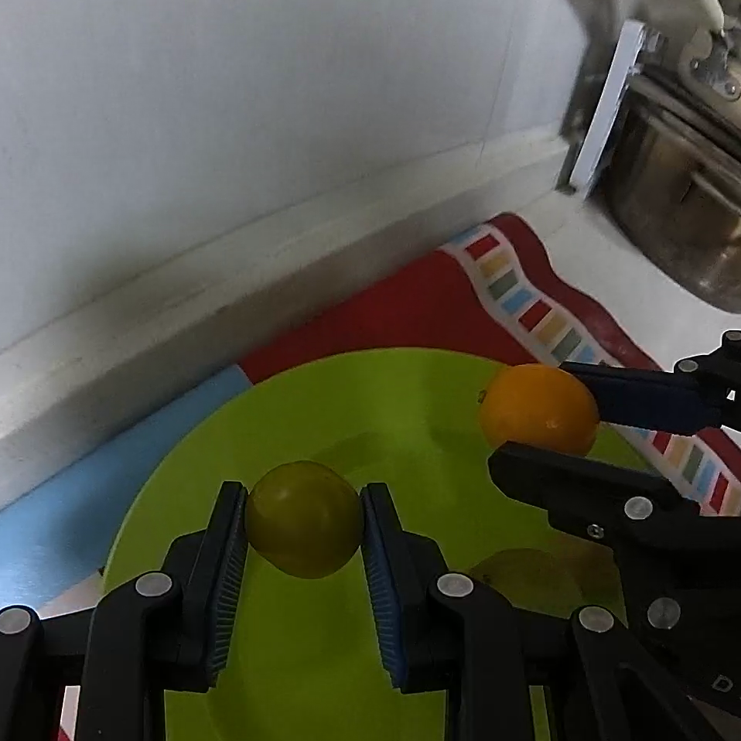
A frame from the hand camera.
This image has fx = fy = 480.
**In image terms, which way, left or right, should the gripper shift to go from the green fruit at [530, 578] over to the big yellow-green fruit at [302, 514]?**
left

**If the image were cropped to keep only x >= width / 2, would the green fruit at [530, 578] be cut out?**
no

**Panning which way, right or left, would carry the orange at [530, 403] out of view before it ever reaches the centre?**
left

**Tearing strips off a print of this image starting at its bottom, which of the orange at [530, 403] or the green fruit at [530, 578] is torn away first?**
the green fruit

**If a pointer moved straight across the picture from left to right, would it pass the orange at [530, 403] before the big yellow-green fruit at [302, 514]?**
no

